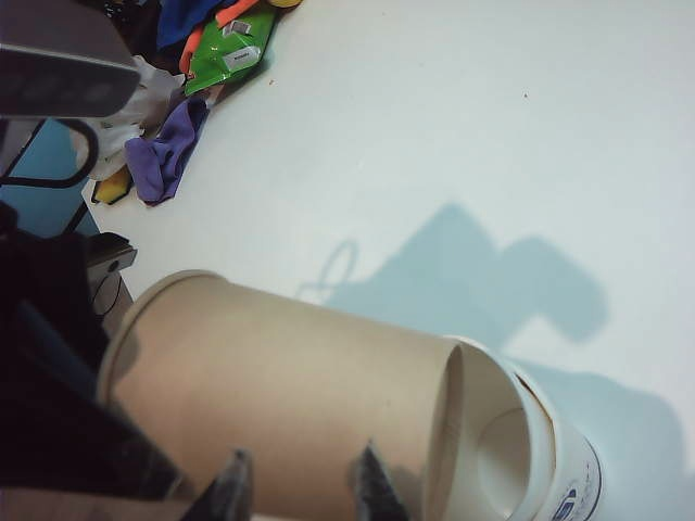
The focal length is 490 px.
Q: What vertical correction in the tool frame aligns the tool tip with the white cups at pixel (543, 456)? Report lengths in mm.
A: It's 59 mm down in the gripper's frame.
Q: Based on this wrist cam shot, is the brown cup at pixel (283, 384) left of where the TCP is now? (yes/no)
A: Yes
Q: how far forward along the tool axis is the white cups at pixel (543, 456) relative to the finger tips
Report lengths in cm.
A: About 4.4 cm, forward only.
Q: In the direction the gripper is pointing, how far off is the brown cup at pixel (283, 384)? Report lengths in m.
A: About 0.032 m, forward only.
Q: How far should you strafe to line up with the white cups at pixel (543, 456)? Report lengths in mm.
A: It's 70 mm to the right.
